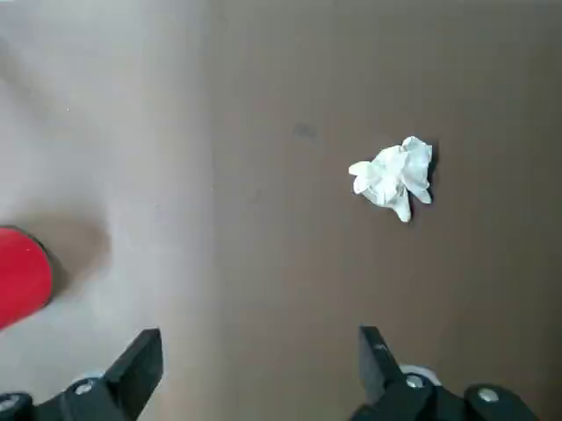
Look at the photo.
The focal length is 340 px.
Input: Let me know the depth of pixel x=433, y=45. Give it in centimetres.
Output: 60.0 centimetres
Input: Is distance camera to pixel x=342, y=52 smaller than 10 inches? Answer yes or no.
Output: No
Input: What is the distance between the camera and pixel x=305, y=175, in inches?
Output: 25.0 inches
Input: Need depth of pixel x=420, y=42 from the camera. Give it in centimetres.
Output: 60.0 centimetres
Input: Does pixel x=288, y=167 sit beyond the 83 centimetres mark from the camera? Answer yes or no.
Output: No
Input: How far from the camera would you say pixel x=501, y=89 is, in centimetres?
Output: 60.4 centimetres
